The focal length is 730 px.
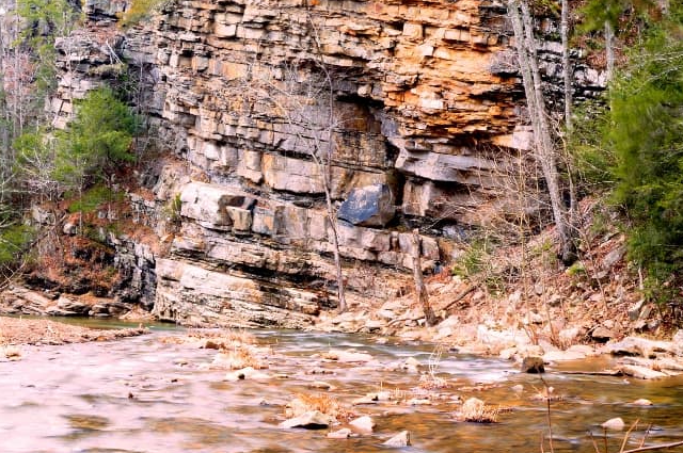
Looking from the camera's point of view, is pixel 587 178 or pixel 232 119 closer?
pixel 587 178

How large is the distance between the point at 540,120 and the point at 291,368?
34.7ft

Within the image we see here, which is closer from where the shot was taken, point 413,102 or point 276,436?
point 276,436

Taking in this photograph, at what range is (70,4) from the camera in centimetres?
4651

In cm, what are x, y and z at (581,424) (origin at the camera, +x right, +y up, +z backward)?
(243, -201, -745)

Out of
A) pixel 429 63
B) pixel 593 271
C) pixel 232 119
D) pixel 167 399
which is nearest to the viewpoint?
pixel 167 399

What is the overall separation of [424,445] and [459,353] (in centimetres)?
863

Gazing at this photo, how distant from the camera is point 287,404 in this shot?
8370 millimetres

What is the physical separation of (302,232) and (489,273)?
9.16 metres

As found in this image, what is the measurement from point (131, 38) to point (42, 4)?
8453 mm

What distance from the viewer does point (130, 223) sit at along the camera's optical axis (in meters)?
35.1

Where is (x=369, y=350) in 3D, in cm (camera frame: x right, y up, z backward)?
(61, -267, -1587)

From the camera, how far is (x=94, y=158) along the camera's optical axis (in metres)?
35.7

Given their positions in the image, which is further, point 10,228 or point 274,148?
point 10,228

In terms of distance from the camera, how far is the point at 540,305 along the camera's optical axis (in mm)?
17885

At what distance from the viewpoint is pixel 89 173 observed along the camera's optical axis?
122ft

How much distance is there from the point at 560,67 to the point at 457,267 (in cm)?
709

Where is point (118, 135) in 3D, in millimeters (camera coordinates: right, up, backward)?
(-10632, 4335, -35106)

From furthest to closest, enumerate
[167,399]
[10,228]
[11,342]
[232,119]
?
[10,228] > [232,119] > [11,342] > [167,399]

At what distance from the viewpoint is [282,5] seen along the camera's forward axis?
2789 centimetres

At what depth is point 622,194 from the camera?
1451 centimetres

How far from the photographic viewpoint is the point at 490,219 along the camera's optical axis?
21993 mm

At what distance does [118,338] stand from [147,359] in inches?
194
